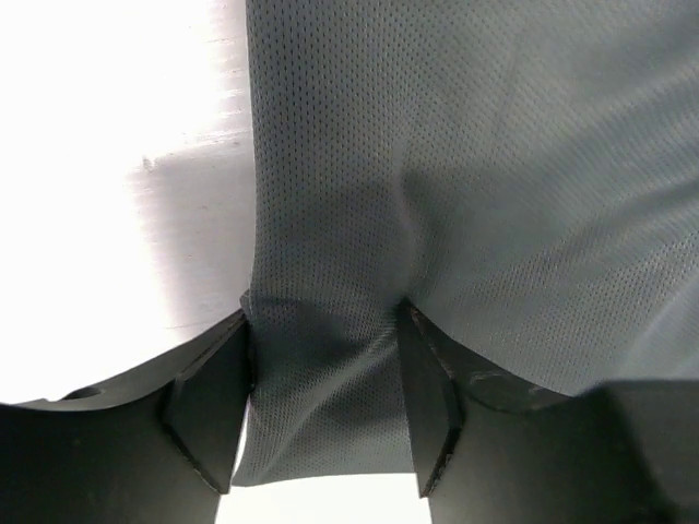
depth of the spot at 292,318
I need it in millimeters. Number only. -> 131
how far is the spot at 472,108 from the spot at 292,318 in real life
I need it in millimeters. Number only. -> 80
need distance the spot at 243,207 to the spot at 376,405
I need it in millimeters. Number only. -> 86
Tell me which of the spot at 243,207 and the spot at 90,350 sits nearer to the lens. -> spot at 243,207
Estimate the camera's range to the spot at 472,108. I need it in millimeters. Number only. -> 118
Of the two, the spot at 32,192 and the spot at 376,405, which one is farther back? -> spot at 376,405
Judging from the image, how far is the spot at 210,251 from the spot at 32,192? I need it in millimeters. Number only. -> 45
